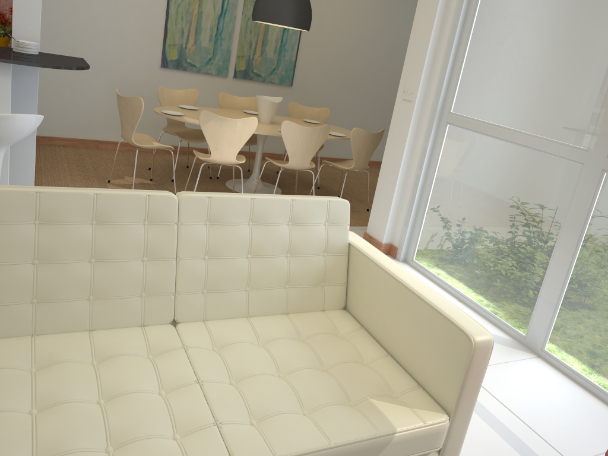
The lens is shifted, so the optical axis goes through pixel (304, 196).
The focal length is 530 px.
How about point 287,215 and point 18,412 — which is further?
point 287,215

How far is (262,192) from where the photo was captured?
559cm

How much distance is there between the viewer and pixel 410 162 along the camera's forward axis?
14.0 ft

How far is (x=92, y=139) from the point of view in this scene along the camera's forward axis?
6098 mm

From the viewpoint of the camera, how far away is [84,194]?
6.06 ft

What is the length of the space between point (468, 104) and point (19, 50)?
2995 mm

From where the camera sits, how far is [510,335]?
11.2 ft

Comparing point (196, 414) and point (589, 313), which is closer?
point (196, 414)

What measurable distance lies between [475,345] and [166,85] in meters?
5.37

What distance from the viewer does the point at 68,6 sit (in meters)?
5.57

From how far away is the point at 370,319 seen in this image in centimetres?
222

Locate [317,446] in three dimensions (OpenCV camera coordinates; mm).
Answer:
(39, 732, 1544)

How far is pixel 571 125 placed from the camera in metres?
3.09

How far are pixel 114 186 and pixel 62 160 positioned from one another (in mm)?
933

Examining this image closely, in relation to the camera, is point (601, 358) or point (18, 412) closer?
point (18, 412)

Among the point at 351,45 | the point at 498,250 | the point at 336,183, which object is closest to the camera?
the point at 498,250

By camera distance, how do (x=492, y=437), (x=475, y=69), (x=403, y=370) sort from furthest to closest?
1. (x=475, y=69)
2. (x=492, y=437)
3. (x=403, y=370)

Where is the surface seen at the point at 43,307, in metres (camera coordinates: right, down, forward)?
(-0.90, 0.38, 1.80)

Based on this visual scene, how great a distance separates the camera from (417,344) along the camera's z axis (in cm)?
195

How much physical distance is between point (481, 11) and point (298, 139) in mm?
1866

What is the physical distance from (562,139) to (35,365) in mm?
2950

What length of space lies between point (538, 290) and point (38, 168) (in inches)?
175

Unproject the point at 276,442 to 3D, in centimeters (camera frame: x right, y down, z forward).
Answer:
(-8, 71, 153)
